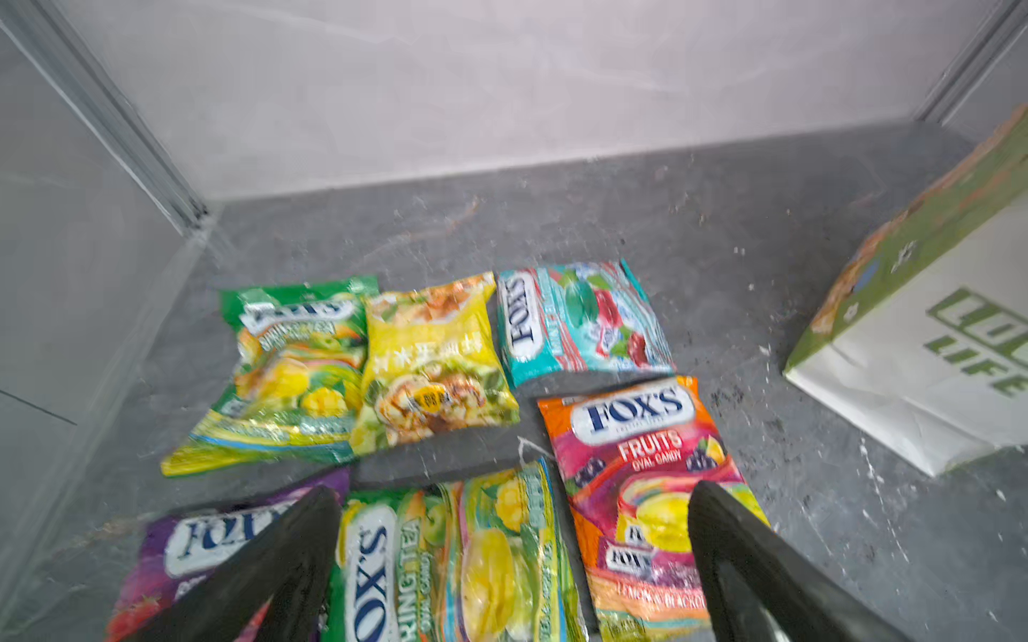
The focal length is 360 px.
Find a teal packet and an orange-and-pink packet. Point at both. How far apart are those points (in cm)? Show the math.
Teal packet: pixel (584, 319), depth: about 31.8 cm
Orange-and-pink packet: pixel (641, 472), depth: about 24.4 cm
Offset across the image: about 9.7 cm
Depth offset = 31.8 - 24.4 = 7.4 cm
Distance = sqrt(offset across the image^2 + depth offset^2) = sqrt(9.7^2 + 7.4^2) = 12.2 cm
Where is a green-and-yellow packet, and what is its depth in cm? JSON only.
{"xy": [290, 373], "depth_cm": 28.4}
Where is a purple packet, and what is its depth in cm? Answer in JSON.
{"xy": [212, 544], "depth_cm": 22.8}
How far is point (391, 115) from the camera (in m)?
0.482
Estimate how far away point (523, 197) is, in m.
0.483
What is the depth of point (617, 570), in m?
0.215
